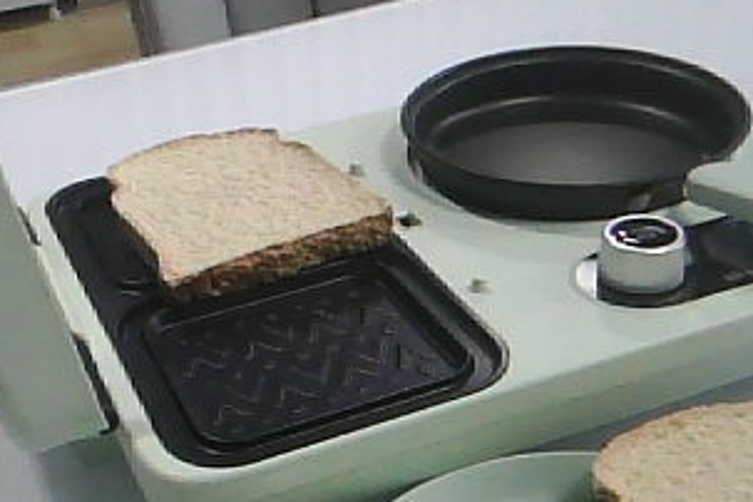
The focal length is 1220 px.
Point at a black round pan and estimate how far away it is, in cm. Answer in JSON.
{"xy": [562, 130], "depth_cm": 63.1}
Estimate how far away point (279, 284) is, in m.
0.515
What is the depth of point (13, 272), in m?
0.344
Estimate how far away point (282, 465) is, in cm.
42.1
